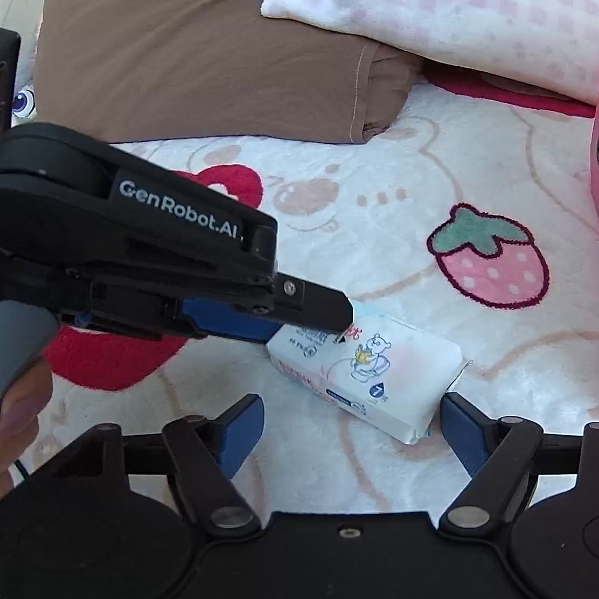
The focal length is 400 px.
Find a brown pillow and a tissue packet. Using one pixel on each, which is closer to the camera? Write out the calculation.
Brown pillow: at (157, 43), depth ≈ 33.4 cm
Tissue packet: at (387, 371), depth ≈ 14.3 cm
Comparison: 14.3 < 33.4
Closer to the camera: tissue packet
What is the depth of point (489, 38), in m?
0.26
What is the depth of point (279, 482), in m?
0.15
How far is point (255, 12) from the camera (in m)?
0.29
